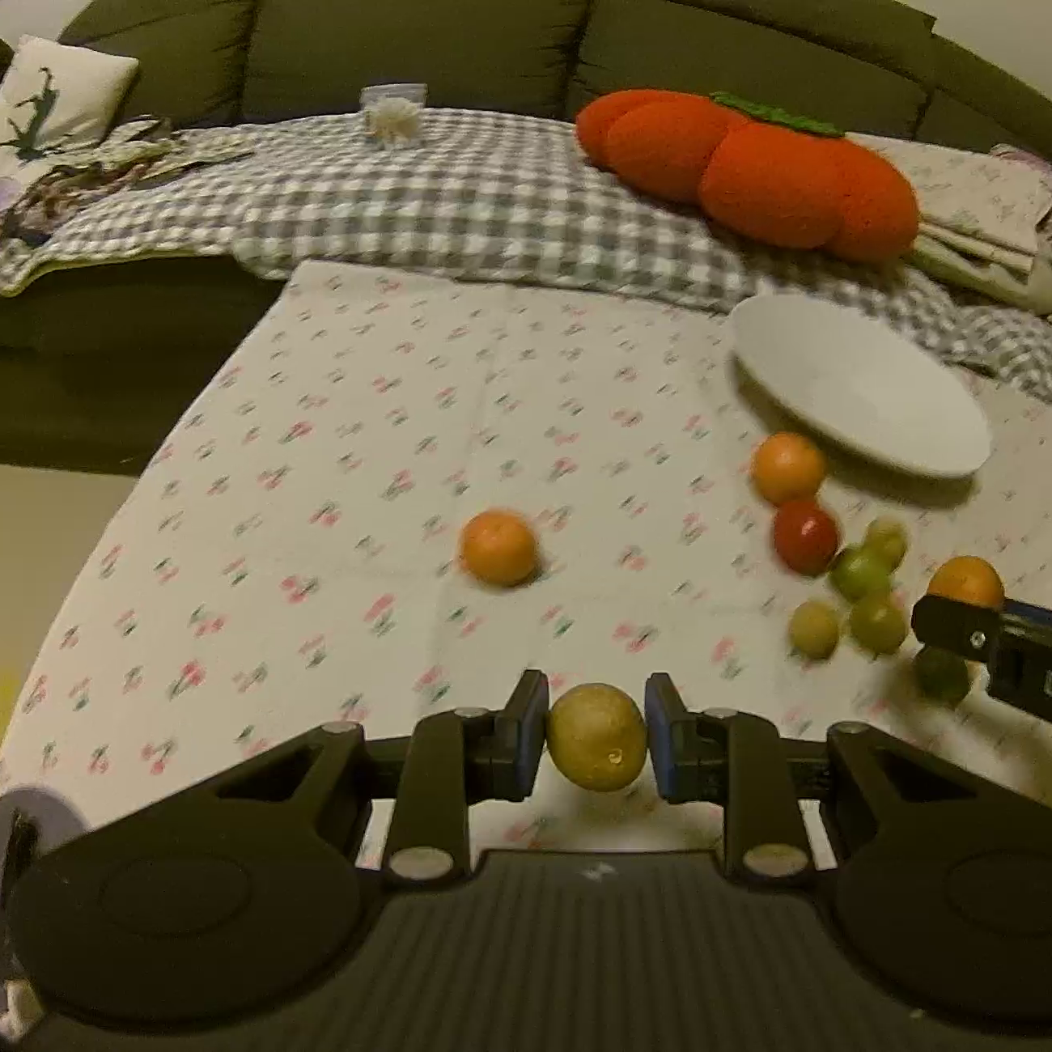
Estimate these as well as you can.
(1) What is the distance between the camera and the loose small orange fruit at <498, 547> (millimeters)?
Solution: 261
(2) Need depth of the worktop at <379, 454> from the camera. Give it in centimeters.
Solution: 31.3
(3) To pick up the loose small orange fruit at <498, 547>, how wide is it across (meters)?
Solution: 0.036
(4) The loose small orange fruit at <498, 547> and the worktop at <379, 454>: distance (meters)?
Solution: 0.105
